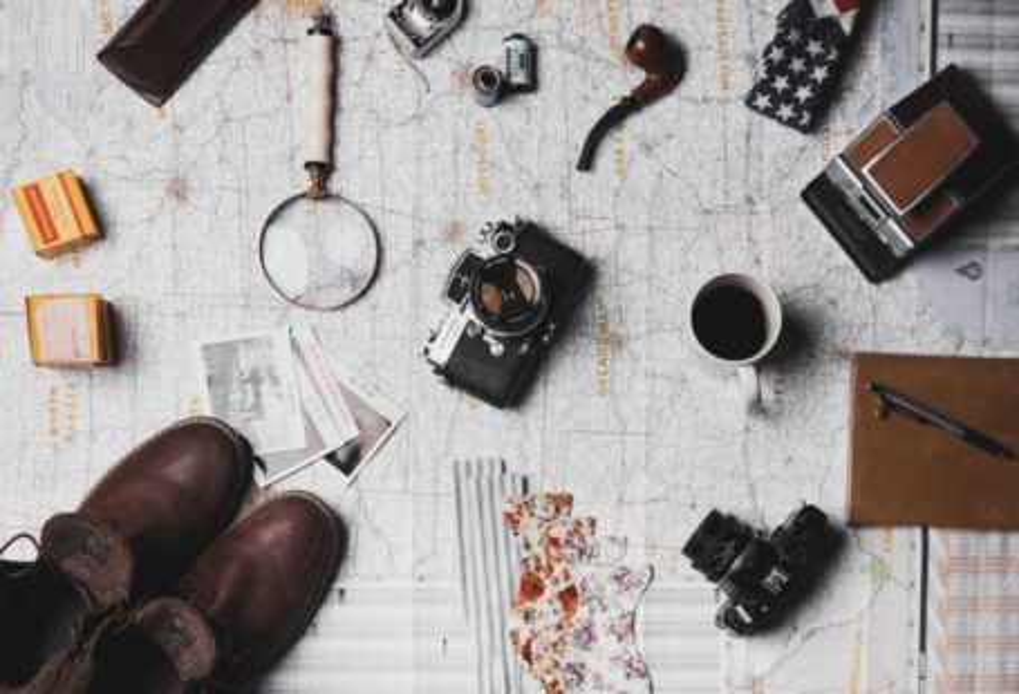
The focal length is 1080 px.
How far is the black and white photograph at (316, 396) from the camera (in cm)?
130.2
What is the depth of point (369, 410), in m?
1.296
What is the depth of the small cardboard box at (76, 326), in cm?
127.2
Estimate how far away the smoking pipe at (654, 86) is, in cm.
129.0
